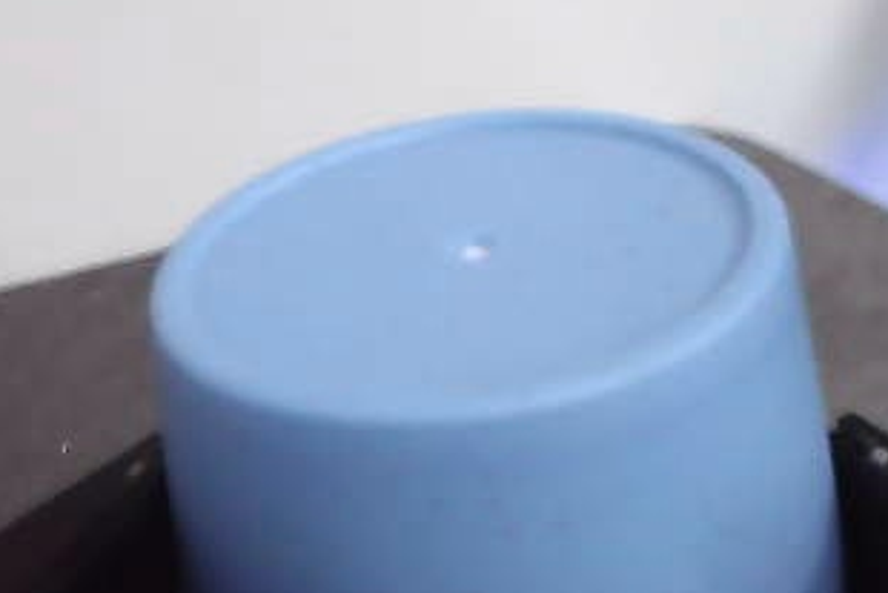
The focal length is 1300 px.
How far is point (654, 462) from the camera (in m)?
0.096
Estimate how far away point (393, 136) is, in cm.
13.2
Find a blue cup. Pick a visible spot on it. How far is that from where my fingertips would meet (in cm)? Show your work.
Where the fingertips would meet: pixel (509, 465), depth ≈ 13.3 cm
Blue cup: pixel (499, 471), depth ≈ 9.2 cm
Forward = object depth - fingertip depth = 9.2 - 13.3 = -4.1 cm
Right of the fingertips ≈ -0.1 cm
Down from the fingertips ≈ -0.8 cm
Total distance = √(forward² + right² + down²) = √((-4.1)² + (-0.1)² + (-0.8)²) = 4.2 cm
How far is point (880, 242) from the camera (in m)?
0.892
